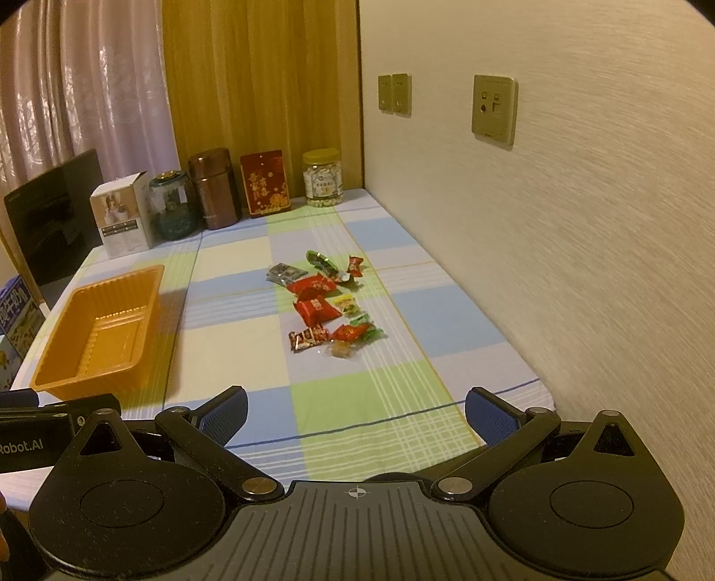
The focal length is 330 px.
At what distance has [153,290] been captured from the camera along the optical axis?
0.475 metres

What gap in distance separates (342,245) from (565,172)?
0.466 metres

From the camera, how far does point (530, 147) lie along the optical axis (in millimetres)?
305

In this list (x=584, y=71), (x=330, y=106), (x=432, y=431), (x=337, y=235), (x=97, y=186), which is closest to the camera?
(x=584, y=71)

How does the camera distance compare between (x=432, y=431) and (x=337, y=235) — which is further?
(x=337, y=235)

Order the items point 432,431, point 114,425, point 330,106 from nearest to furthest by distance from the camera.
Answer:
point 114,425
point 432,431
point 330,106

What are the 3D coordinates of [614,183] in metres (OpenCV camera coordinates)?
(0.230, -0.113, 0.212)

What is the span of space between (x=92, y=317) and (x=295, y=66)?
2.467 ft

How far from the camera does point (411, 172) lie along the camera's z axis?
24.65 inches

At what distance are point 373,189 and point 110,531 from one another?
922 millimetres

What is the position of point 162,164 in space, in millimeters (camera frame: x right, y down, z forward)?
(-984, -753, 1401)

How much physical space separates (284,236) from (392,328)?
1.232 feet

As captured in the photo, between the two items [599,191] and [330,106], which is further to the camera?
[330,106]

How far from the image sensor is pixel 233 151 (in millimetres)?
772

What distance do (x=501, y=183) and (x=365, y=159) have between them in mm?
596

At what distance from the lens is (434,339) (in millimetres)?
446

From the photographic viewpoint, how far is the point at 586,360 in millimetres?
293

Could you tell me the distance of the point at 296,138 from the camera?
2.635ft

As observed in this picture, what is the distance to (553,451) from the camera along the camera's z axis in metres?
0.078

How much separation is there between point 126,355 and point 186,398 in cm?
16.4

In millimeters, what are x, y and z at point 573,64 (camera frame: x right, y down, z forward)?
(208, -234, 199)

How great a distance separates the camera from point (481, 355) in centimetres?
41.5
